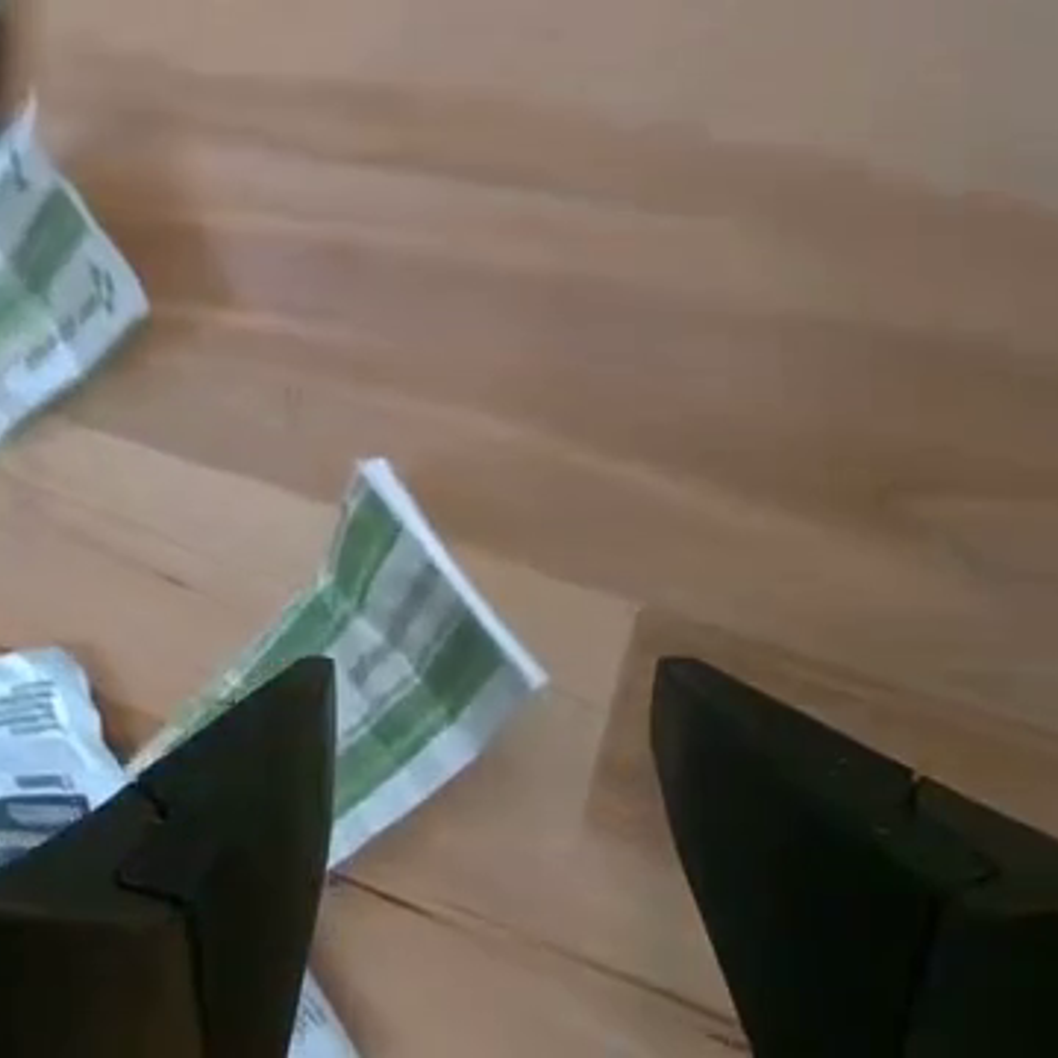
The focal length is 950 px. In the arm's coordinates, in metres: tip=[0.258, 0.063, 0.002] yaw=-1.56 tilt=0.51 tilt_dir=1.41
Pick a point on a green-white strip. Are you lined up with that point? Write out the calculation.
Green-white strip: pixel (386, 662)
Spot straight below the gripper: (550, 655)
Offset right in the image: about -0.022 m
Offset up in the image: about -0.006 m
Image right, in the arm's axes = (cos(yaw), sin(yaw)) = (cos(-1.56), sin(-1.56)) = (0.011, -1.000)
Image up, in the arm's axes = (-sin(yaw), cos(yaw)) = (1.000, 0.011)
Move = offset right * image right + offset up * image up = -0.022 * (0.011, -1.000) + (-0.006) * (1.000, 0.011) = (-0.006, 0.022) m
Target = tip + move = (0.258, 0.063) + (-0.006, 0.022) = (0.252, 0.085) m
Distance to move = sqrt((-0.006)^2 + 0.022^2) = 0.023 m
Lined up (within 0.02 m)? 0.023 >= 0.02, so no
